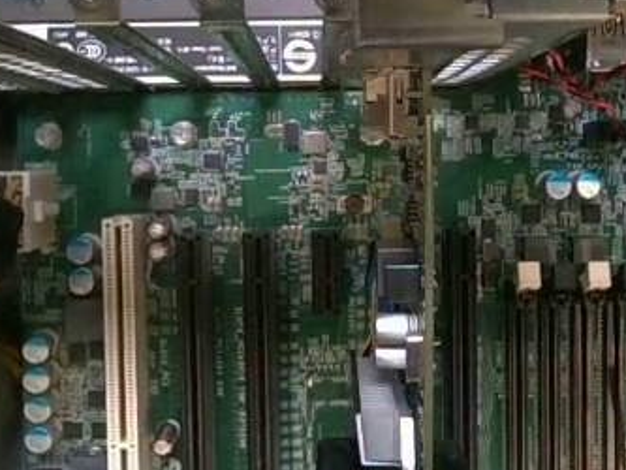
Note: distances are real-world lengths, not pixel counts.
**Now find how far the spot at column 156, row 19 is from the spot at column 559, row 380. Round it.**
~17 centimeters

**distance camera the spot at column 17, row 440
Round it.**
~24 centimeters

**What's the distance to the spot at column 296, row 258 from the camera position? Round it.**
~23 centimeters

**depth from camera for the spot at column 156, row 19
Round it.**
~12 centimeters

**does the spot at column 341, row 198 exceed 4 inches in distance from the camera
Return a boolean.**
true

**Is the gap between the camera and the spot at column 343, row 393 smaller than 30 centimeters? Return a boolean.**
true

